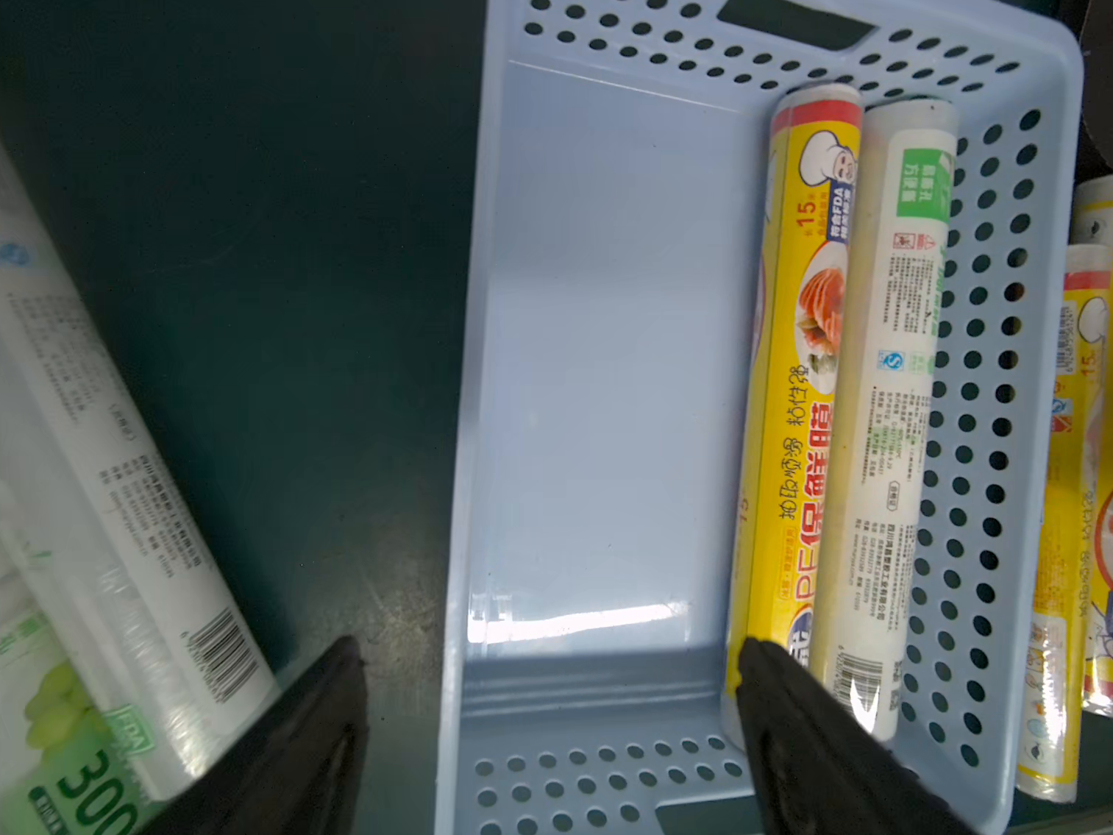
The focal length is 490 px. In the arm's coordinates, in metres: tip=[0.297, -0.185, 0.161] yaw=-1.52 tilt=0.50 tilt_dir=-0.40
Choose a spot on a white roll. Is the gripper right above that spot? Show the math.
White roll: at (907, 132)
Spot straight below the gripper: (490, 497)
Offset right in the picture ≈ 0.192 m
Offset up in the picture ≈ 0.163 m
Picture right, in the arm's axes = (cos(yaw), sin(yaw)) = (cos(-1.52), sin(-1.52)) = (0.051, -0.999)
Picture up, in the arm's axes = (-sin(yaw), cos(yaw)) = (0.999, 0.051)
Move = offset right * picture right + offset up * picture up = 0.192 * (0.051, -0.999) + 0.163 * (0.999, 0.051) = (0.173, -0.183) m
Goal = tip + move = (0.297, -0.185) + (0.173, -0.183) = (0.470, -0.368) m
Length of the move = sqrt(0.173^2 + (-0.183)^2) = 0.252 m
Lined up (within 0.02 m)? 0.252 >= 0.02, so no
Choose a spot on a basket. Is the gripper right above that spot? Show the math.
Basket: at (633, 92)
Spot straight below the gripper: (490, 497)
Offset right in the picture ≈ 0.071 m
Offset up in the picture ≈ 0.189 m
Picture right, in the arm's axes = (cos(yaw), sin(yaw)) = (cos(-1.52), sin(-1.52)) = (0.051, -0.999)
Picture up, in the arm's axes = (-sin(yaw), cos(yaw)) = (0.999, 0.051)
Move = offset right * picture right + offset up * picture up = 0.071 * (0.051, -0.999) + 0.189 * (0.999, 0.051) = (0.192, -0.061) m
Goal = tip + move = (0.297, -0.185) + (0.192, -0.061) = (0.489, -0.246) m
Length of the move = sqrt(0.192^2 + (-0.061)^2) = 0.201 m
Lined up (within 0.02 m)? 0.201 >= 0.02, so no
